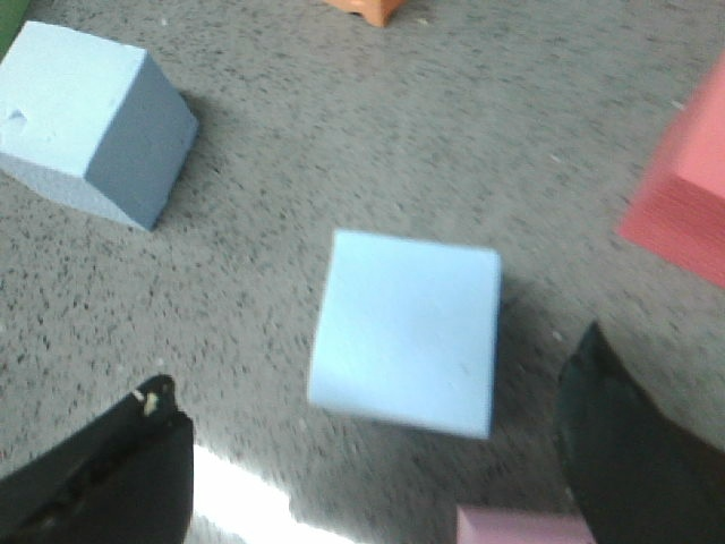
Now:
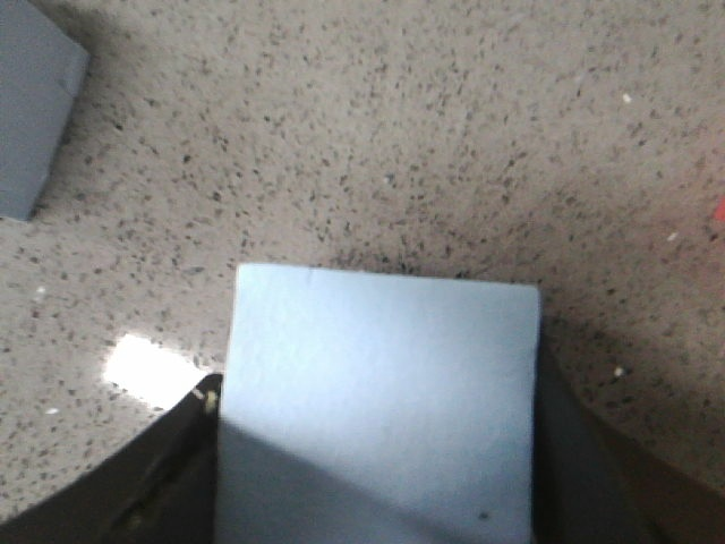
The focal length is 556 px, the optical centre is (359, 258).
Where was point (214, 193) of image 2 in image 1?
[281, 214]
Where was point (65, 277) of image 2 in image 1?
[174, 268]
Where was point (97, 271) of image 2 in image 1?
[198, 265]
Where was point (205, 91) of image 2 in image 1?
[277, 149]
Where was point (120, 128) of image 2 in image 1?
[218, 171]
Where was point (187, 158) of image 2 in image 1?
[263, 191]
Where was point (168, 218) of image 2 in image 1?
[248, 230]
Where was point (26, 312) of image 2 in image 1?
[146, 291]
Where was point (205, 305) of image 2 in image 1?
[272, 288]
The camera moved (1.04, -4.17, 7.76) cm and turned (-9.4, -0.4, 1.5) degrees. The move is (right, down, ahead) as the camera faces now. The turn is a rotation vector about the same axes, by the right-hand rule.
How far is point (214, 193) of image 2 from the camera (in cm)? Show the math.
In image 1: (281, 214)
Lens distortion: small
Corrected for the turn = (281, 214) rotated by (9.4, 0.4, -1.5) degrees = (281, 122)
Shift in y = 122 - 193 = -71 px
Pixels from centre = 122 - 258 = -136 px
Depth = (focal length × move down - pixels from centre × move ahead) / shift = (556 × (-4.17) - (-136) × 7.76) / (-71) = (-2318.52 - (-1055.36)) / (-71) = -1263.16 / (-71) = 17.8 cm
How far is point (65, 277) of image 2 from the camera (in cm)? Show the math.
In image 1: (174, 268)
Lens distortion: small
Corrected for the turn = (174, 268) rotated by (9.4, 0.4, -1.5) degrees = (176, 181)
Shift in x = 176 - 65 = 111 px
Pixels from centre = 176 - 359 = -183 px
Depth = (focal length × move right - pixels from centre × move ahead) / shift = (556 × 1.04 - (-183) × 7.76) / 111 = (578.24 - (-1420.08)) / 111 = 1998.32 / 111 = 18.0 cm
